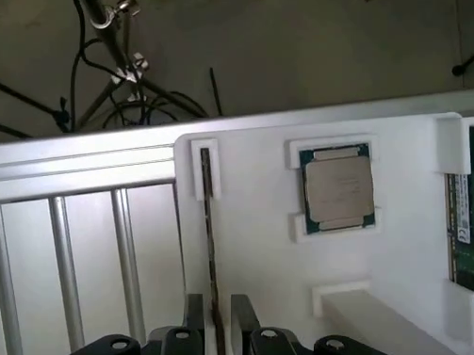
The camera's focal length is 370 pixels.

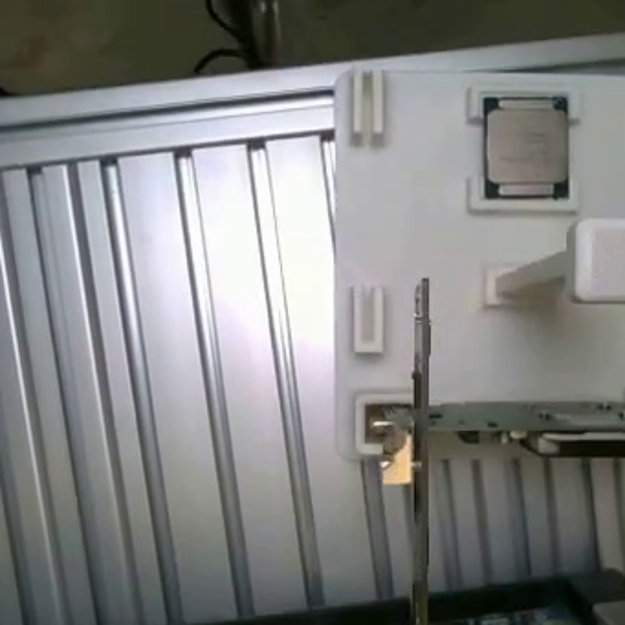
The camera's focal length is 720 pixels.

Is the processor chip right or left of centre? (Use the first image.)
right

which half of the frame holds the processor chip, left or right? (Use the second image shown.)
right

